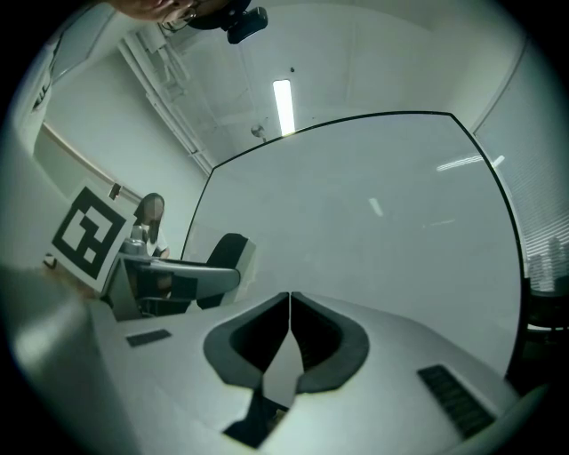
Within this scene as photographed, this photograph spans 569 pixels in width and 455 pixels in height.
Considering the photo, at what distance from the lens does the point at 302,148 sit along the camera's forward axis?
41.5cm

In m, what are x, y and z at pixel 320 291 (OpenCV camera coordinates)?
(0.069, 0.129, 0.246)

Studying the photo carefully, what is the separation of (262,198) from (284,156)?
174mm

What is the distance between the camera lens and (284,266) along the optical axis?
300 mm

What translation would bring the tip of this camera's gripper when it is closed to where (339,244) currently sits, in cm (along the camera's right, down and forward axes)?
(11.6, -1.4, 15.6)

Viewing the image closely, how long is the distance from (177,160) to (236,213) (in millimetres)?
2503

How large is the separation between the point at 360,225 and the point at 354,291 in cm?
13.2

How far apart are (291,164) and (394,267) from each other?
0.39m

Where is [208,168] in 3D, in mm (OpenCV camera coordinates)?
(-1459, -1088, 2221)

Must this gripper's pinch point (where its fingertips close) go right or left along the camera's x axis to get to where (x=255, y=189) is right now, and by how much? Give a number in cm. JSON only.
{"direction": "left", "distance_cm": 9.5}

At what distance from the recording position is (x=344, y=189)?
0.30 metres

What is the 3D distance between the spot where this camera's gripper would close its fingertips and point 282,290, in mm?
195

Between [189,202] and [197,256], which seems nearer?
[197,256]

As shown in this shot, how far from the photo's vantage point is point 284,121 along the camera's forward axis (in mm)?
1375

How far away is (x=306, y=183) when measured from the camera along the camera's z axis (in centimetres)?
35.5

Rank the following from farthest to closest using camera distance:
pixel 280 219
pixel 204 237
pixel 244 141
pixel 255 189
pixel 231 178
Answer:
pixel 244 141
pixel 231 178
pixel 204 237
pixel 255 189
pixel 280 219

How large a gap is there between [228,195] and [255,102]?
6.961 feet

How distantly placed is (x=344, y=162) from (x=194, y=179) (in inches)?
110.01

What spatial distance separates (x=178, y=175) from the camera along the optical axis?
1.92m

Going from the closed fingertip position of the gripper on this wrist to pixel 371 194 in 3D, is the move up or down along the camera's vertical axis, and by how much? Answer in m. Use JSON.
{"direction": "up", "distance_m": 0.124}

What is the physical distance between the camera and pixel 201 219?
550mm

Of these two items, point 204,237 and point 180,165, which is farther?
point 180,165

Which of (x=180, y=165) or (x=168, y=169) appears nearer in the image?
(x=168, y=169)

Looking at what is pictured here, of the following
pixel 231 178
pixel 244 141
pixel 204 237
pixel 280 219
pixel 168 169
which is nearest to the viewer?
pixel 280 219

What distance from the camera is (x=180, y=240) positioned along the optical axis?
2037 millimetres

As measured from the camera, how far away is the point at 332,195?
1.011 ft

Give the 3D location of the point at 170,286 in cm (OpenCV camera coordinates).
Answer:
(-9.8, 5.1, 8.7)
